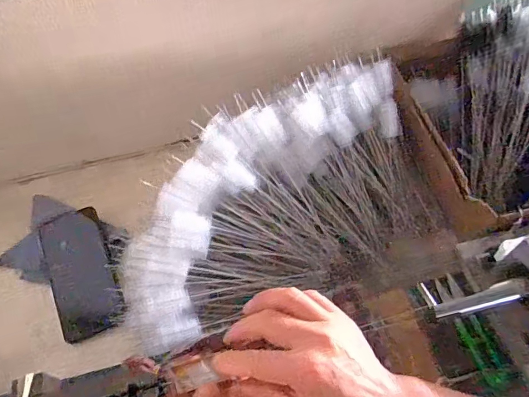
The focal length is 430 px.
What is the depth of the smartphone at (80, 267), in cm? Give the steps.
Edges: (71, 211), (97, 334)
True size across the line of sight ≈ 15.8 cm
Size in pixels = √((97 - 71)² + (334 - 211)²) = 126 px
Distance = focal length · true size / size in pixels = 430 · 15.8 / 126 = 53.9 cm
